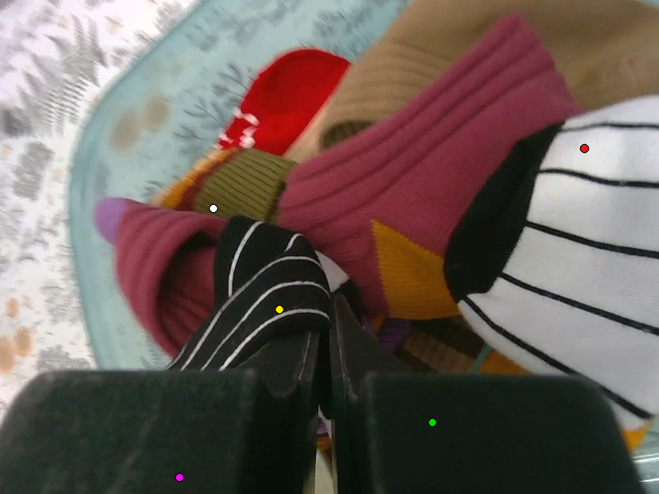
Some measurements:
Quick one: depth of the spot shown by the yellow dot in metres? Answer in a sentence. The camera is separated from the spot shown by the yellow dot by 0.108 m.
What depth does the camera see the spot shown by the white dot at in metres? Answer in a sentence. The distance between the lens and the spot shown by the white dot is 0.202 m.
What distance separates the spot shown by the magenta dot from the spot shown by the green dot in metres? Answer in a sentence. Going straight from the spot shown by the magenta dot to the spot shown by the green dot covers 0.023 m.
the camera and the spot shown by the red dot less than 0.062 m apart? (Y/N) N
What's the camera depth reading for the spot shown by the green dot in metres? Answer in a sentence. The spot shown by the green dot is at a depth of 0.036 m.
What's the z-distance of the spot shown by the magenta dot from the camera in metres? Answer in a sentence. Relative to the camera, the spot shown by the magenta dot sits at a depth of 0.034 m.
